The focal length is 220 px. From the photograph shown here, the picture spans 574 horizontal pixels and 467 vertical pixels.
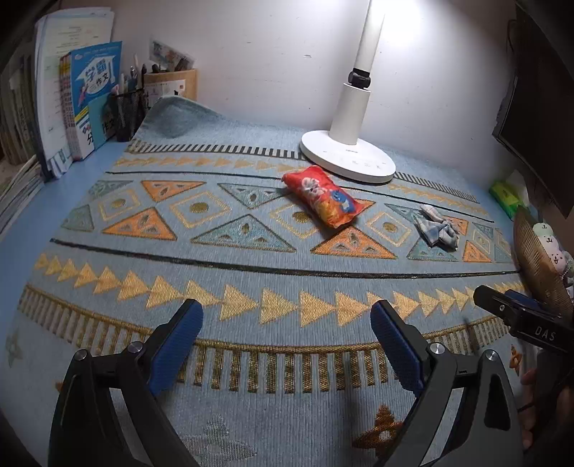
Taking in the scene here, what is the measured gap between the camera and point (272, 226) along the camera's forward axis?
0.624ft

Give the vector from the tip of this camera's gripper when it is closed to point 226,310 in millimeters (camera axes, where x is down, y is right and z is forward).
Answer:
(10, -36, 1)

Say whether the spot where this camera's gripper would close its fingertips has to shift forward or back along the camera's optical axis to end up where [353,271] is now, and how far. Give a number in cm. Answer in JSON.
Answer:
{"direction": "forward", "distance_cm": 3.7}

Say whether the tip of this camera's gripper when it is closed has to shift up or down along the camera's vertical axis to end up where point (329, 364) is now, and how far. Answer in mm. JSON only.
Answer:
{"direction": "down", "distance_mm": 40}

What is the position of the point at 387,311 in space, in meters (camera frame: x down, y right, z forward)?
(0.035, 0.050, 0.095)

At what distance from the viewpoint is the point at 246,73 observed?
0.29 meters

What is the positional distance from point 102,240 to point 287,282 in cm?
16.8

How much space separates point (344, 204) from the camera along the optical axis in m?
0.20

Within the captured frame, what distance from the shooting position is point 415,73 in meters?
0.27

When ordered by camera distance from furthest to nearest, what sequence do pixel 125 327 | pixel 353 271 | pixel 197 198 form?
pixel 197 198 > pixel 353 271 > pixel 125 327

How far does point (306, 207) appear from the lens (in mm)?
216

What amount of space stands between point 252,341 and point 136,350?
0.234ft

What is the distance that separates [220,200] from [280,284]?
0.10 m

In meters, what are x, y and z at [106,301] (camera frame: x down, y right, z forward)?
(0.043, -0.127, 0.114)

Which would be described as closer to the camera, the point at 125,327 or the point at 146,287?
the point at 125,327

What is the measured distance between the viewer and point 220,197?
0.21 m

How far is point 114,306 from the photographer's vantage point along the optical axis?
0.374ft

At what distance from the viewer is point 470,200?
1.081 feet

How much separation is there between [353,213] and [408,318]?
107mm

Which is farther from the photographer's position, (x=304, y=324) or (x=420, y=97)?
(x=420, y=97)

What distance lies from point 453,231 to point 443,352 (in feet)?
0.68

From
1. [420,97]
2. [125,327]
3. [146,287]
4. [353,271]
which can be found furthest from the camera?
[420,97]

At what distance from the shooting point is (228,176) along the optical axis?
23.6cm

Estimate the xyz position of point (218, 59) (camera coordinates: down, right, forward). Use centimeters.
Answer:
(-30.8, -11.3, 26.9)

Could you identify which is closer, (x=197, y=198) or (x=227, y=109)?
(x=197, y=198)

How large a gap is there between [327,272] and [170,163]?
0.756ft

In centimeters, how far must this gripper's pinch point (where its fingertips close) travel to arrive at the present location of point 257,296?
2.2
